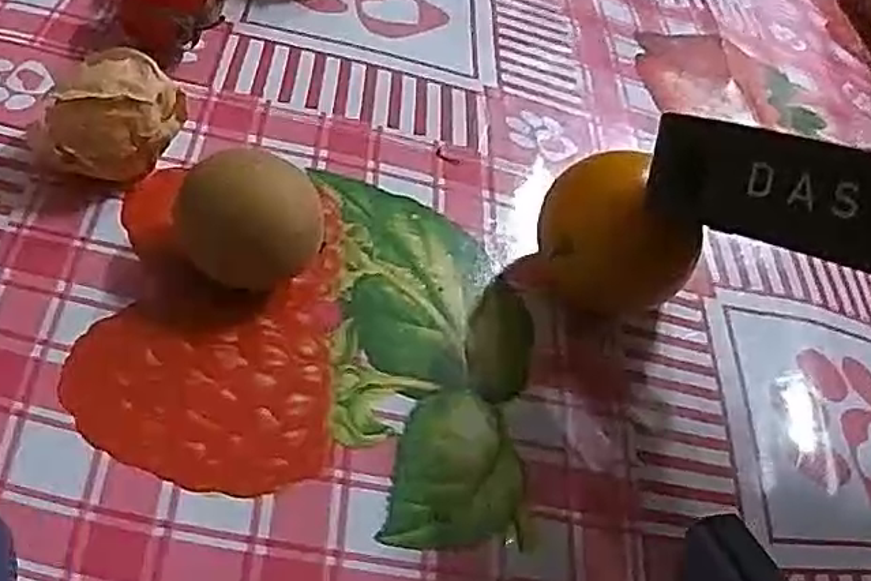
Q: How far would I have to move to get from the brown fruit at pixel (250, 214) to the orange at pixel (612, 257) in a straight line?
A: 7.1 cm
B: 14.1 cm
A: A
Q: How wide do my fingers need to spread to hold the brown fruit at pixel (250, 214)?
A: 2.7 cm
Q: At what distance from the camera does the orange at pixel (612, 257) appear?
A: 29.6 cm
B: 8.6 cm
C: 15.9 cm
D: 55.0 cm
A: C
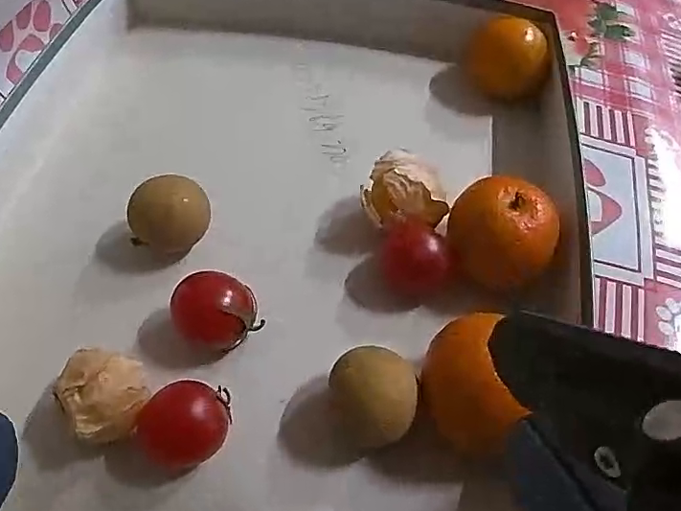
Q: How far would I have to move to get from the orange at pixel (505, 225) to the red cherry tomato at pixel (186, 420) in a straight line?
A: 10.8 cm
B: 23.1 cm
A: A
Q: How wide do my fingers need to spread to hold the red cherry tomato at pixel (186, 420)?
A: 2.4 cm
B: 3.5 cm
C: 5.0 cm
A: A
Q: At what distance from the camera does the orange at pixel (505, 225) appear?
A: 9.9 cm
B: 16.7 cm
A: B
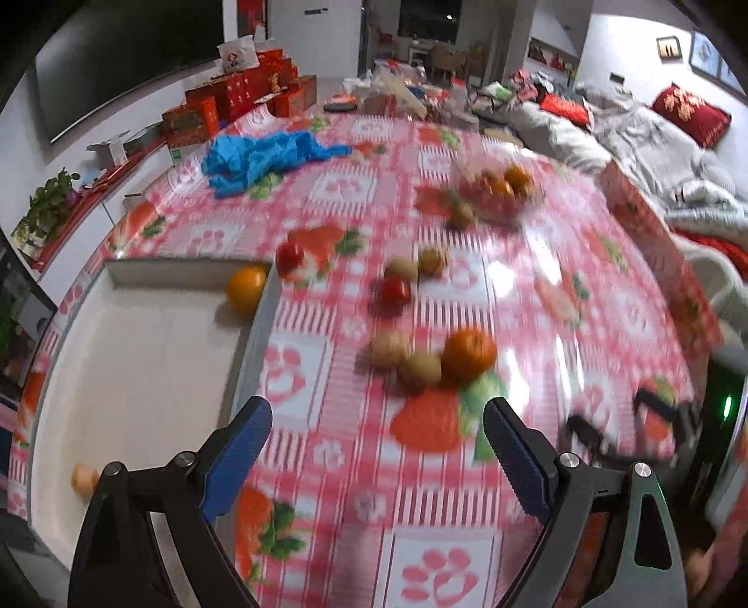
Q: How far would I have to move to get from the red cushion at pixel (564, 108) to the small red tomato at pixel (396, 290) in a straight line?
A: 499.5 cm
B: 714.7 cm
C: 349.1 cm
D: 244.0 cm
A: D
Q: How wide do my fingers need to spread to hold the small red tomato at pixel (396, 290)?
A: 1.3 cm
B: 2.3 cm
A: B
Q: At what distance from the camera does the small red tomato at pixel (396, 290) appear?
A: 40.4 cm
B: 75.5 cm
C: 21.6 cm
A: C
